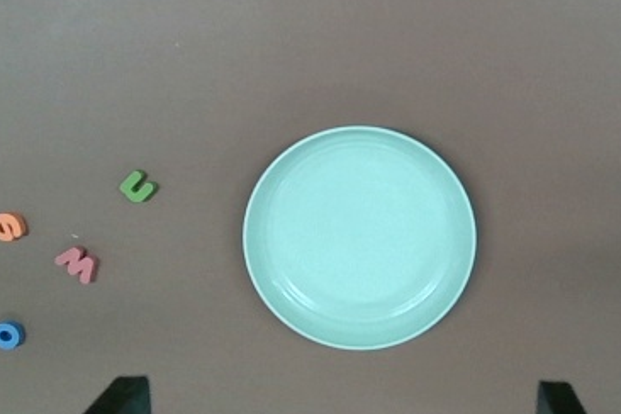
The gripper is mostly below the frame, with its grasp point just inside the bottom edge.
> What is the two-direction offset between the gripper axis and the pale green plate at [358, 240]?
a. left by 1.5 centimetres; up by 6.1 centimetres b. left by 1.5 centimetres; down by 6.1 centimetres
b
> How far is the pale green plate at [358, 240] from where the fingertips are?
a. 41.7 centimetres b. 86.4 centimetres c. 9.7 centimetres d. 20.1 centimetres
a
